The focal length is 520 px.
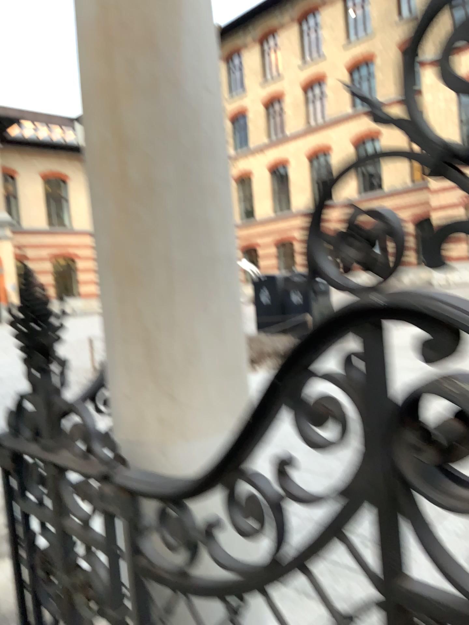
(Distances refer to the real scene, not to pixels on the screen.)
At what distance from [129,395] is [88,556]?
37cm

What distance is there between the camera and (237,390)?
134 cm

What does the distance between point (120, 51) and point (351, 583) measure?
236cm

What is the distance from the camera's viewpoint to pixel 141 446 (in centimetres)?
132

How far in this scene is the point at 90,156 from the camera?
4.34 ft

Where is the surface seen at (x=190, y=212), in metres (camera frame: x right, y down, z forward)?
(-0.10, -0.23, 1.28)

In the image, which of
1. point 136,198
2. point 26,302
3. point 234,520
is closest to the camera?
point 234,520

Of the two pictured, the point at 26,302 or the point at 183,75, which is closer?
the point at 26,302

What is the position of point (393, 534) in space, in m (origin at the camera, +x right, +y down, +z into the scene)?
(0.18, 0.26, 0.60)

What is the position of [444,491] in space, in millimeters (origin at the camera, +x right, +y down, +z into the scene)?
(222, 195, 551)

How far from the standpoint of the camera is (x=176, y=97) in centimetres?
127

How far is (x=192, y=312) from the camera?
50.4 inches

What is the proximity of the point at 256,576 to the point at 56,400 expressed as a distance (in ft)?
2.05

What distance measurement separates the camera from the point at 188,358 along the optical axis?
128cm

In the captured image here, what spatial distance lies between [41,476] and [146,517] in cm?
43

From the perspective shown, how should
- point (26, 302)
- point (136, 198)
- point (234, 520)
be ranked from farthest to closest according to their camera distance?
point (136, 198) → point (26, 302) → point (234, 520)

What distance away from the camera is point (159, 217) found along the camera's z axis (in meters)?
1.26

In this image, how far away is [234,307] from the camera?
1.33 m

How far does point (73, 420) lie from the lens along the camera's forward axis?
1.12 meters

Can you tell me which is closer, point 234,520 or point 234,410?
point 234,520

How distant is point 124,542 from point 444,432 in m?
0.74

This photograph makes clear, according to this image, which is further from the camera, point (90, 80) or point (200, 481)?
point (90, 80)

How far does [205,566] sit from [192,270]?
66cm
